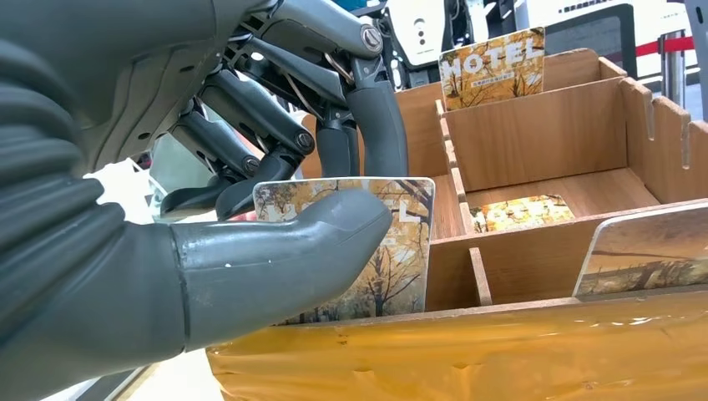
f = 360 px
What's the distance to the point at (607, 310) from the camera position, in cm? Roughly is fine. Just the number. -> 9
